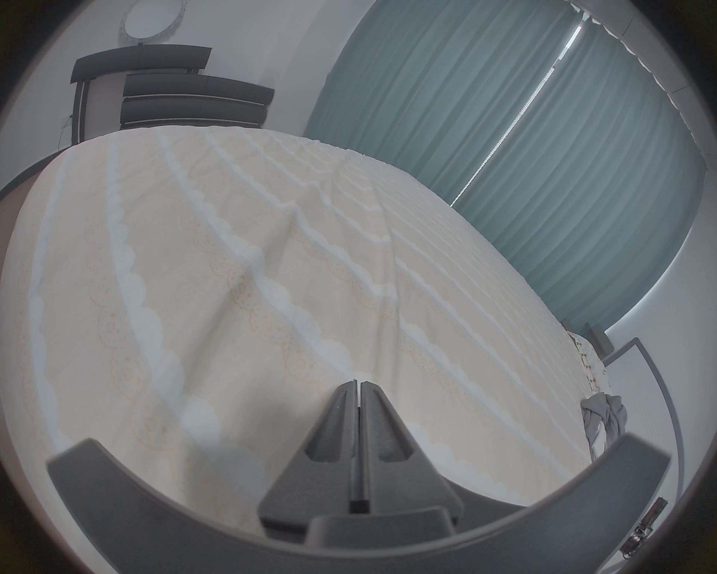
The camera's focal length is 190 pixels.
The difference in camera distance, the surface at (286, 200) minus the surface at (186, 355), is 0.13 metres.
Of the pair the surface at (202, 237) and the surface at (371, 291), the one farther out is the surface at (371, 291).
The straight-line distance between the surface at (491, 182) and the surface at (186, 355) is 1.59 metres.
distance from the surface at (371, 291) to the surface at (488, 423) is roughly 0.17 metres
The camera is separated from the surface at (491, 182) by 1.05 metres.
